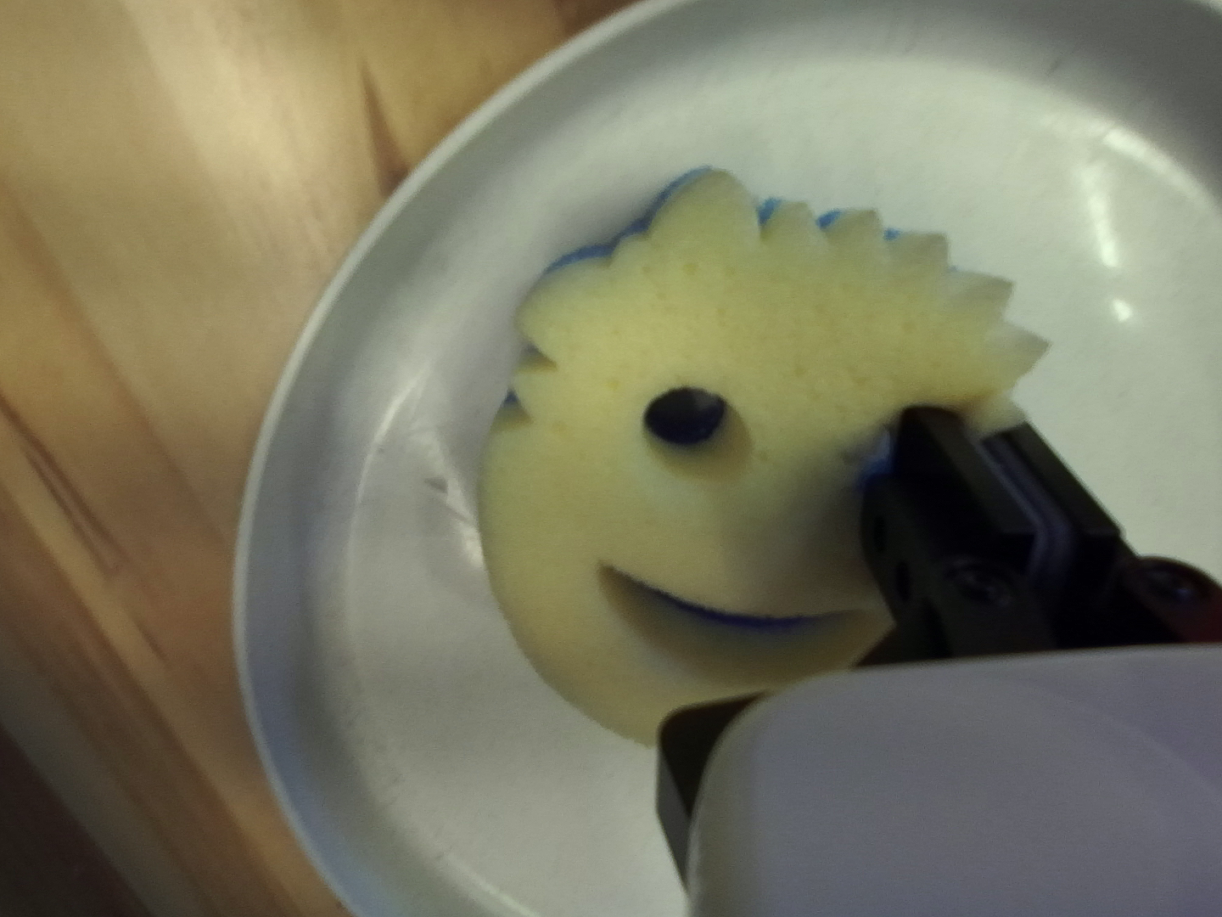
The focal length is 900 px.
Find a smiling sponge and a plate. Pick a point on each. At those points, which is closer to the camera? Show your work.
Smiling sponge: pixel (740, 335), depth ≈ 14.4 cm
Plate: pixel (1147, 160), depth ≈ 17.3 cm
Compare the depths: 14.4 < 17.3
Answer: smiling sponge
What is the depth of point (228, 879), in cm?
23.3
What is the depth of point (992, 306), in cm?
13.9
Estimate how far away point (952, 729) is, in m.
0.072
